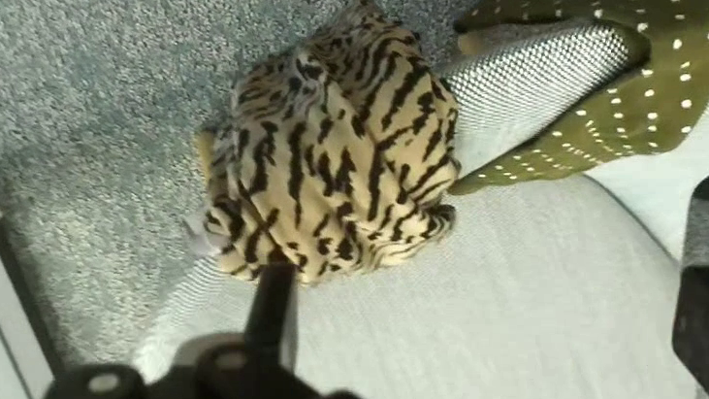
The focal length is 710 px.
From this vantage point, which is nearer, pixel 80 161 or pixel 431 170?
pixel 431 170

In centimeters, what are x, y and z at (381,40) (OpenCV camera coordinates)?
(1.2, -6.9, 30.9)

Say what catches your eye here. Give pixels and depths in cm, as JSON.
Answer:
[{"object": "olive dotted cloth", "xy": [663, 79], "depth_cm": 29.4}]

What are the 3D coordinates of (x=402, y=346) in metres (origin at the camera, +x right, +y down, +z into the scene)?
(0.043, 0.133, 0.647)

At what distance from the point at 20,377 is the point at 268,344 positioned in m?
1.176

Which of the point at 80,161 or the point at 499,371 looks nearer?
the point at 499,371

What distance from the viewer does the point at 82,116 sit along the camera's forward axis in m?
1.118

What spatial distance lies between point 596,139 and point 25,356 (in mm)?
1079

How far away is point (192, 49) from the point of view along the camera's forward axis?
110.3 centimetres

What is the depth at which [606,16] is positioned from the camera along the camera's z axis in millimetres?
284

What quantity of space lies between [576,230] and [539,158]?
30.6 centimetres

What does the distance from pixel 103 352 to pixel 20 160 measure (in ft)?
1.136

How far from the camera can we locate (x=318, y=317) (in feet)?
2.037

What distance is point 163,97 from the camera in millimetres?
1119

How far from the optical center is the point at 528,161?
1.232 ft

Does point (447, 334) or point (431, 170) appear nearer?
point (431, 170)

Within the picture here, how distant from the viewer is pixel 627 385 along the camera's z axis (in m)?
0.681

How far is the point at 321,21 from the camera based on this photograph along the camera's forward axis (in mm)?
1095
